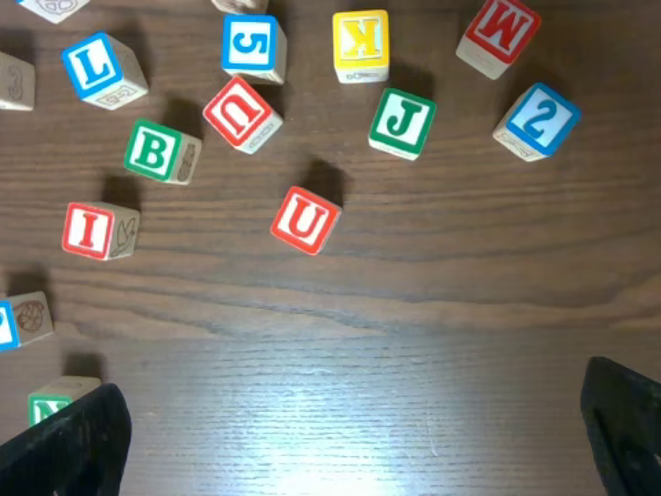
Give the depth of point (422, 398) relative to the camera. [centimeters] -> Depth: 28.6 cm.
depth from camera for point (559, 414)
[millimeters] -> Close to 277 mm.
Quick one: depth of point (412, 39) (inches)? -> About 10.5 in from the camera.
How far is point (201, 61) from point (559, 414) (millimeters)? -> 316 mm
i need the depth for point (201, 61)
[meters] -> The depth is 0.281 m.
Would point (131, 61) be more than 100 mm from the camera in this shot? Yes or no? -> Yes.
